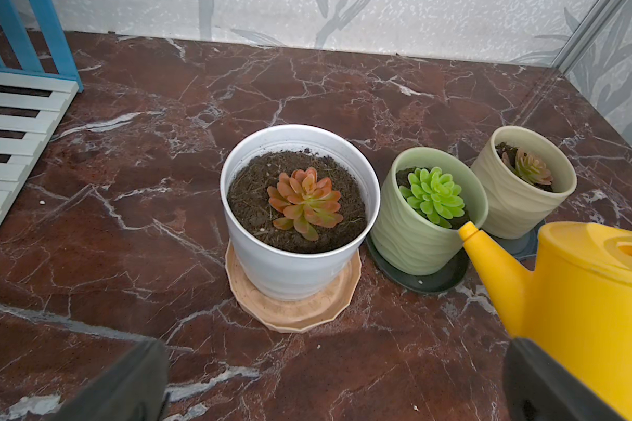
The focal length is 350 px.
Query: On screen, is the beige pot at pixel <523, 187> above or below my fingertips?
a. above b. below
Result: a
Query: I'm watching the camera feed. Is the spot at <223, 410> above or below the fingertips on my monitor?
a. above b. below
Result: b
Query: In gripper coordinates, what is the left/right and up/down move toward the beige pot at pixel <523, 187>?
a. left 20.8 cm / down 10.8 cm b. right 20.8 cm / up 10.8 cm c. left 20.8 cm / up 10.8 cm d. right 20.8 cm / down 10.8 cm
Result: d
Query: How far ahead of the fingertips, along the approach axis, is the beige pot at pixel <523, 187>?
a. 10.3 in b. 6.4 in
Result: a
